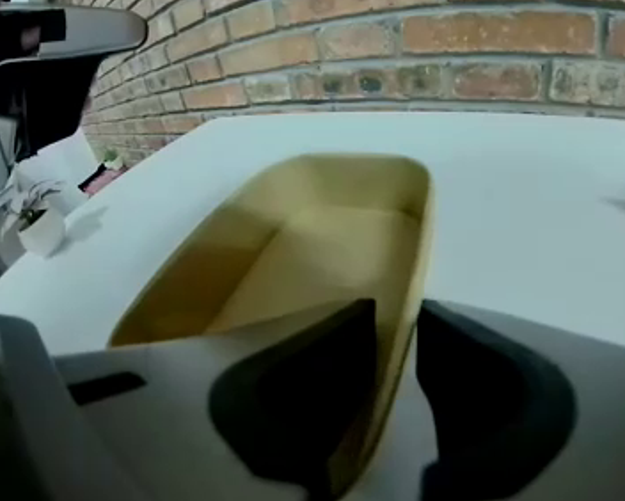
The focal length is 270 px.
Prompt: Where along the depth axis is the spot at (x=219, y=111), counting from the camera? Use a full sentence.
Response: Looking through the camera, the spot at (x=219, y=111) is about 522 mm away.

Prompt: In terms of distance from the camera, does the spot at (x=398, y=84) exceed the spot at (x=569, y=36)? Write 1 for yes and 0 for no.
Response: 1

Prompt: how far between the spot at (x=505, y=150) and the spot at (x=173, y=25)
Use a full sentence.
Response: distance from the spot at (x=505, y=150) to the spot at (x=173, y=25) is roughly 646 mm

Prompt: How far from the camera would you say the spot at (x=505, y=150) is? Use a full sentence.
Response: The z-distance from the camera to the spot at (x=505, y=150) is 186 mm.

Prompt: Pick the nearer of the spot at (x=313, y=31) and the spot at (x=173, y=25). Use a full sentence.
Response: Looking at the spot at (x=313, y=31) and the spot at (x=173, y=25), the camera sits closer to the spot at (x=313, y=31).

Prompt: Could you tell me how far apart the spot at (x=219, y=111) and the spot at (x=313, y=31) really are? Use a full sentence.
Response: The distance from the spot at (x=219, y=111) to the spot at (x=313, y=31) is 303 mm.

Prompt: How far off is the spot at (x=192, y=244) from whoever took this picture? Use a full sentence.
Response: Along the camera's viewing axis, the spot at (x=192, y=244) is 164 mm out.

